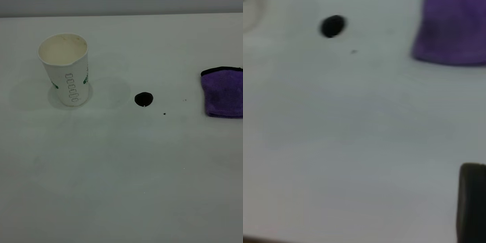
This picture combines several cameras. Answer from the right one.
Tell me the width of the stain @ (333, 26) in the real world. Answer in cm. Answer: 2.8 cm
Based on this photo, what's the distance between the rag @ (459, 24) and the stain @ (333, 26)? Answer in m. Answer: 0.120 m
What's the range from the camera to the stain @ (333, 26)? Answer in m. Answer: 0.456 m
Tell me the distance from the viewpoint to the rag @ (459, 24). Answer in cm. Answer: 41.9 cm
